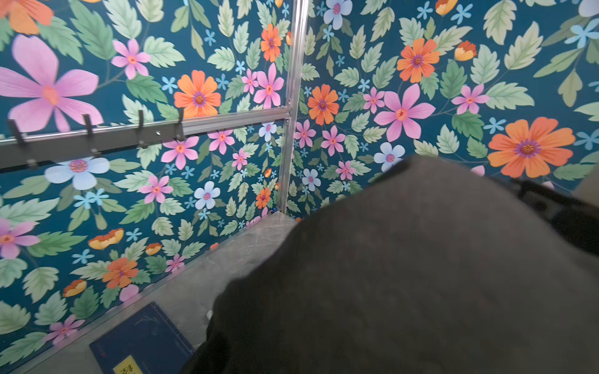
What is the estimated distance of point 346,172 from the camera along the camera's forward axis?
726 millimetres

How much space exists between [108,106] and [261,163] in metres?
0.462

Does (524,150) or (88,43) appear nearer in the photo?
(88,43)

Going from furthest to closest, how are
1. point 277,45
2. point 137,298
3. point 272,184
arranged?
point 272,184
point 277,45
point 137,298

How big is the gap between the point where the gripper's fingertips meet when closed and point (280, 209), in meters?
0.865

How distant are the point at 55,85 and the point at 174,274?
1.630 ft

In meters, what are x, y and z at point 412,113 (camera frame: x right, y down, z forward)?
(0.330, -0.186, 0.549)

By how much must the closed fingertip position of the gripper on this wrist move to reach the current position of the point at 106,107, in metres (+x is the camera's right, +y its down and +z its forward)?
(-0.333, -0.193, 0.292)

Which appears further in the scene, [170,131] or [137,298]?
[137,298]

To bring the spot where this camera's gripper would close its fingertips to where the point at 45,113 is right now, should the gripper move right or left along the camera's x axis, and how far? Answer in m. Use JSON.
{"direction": "left", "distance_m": 0.384}

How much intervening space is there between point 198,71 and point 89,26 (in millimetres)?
188

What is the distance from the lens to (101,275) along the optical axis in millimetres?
486

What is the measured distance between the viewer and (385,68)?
1.823 feet

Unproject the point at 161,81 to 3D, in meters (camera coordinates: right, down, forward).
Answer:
(-0.263, -0.211, 0.437)

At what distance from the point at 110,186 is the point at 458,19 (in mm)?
808

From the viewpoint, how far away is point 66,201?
1.292 ft

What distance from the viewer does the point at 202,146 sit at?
571mm

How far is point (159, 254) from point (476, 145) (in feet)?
2.788

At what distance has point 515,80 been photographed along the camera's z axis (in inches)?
16.58

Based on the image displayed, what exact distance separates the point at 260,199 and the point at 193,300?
402mm

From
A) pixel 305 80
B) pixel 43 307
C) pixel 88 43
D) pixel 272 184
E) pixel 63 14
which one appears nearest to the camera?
pixel 63 14

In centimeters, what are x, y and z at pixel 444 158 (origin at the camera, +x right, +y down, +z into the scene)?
(40.5, -7.5, 53.9)

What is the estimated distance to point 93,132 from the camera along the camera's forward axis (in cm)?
36.6

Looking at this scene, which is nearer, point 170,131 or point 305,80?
point 170,131

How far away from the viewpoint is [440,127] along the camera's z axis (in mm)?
522

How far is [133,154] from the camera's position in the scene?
45.3 centimetres

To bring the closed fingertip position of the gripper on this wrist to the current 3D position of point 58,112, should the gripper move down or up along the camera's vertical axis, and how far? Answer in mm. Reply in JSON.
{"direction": "up", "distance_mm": 170}
